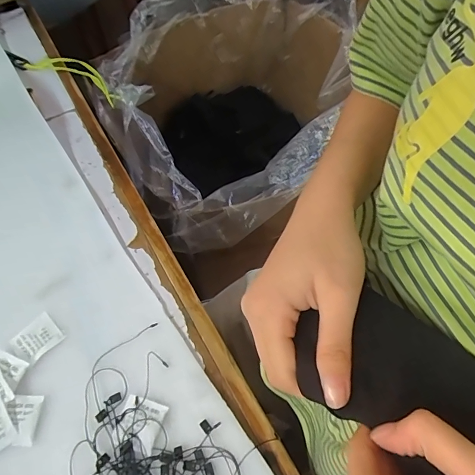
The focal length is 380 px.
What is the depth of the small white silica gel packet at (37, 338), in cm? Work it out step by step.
Edge pixels: (15, 355), (54, 322)
Real size ≈ 5.1 cm
Size in the image = √((54 − 15)² + (355 − 322)²) = 51 px
Distance from the camera = focal length × real size ÷ size in the image = 380 × 5.1 ÷ 51 = 38.0 cm
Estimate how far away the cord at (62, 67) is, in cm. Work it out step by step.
Edge pixels: (24, 64), (114, 104)
Real size ≈ 16.6 cm
Size in the image = √((114 − 24)² + (104 − 64)²) = 98 px
Distance from the camera = focal length × real size ÷ size in the image = 380 × 16.6 ÷ 98 = 64.4 cm
